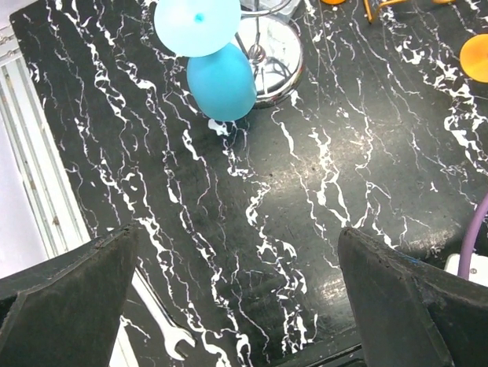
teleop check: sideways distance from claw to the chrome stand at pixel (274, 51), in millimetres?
I'd say 52 millimetres right.
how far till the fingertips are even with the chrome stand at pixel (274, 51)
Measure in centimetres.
Still 41.3 centimetres.
